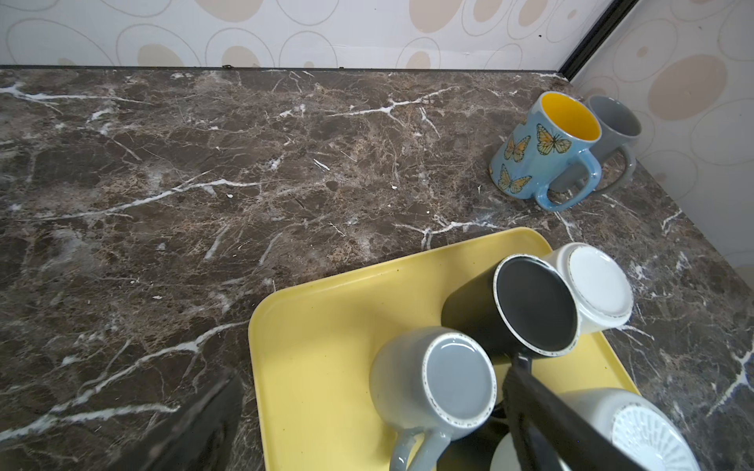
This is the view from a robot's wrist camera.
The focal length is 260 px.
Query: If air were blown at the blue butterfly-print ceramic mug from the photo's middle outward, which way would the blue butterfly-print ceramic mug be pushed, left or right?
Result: right
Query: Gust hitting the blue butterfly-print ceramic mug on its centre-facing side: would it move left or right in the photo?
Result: right
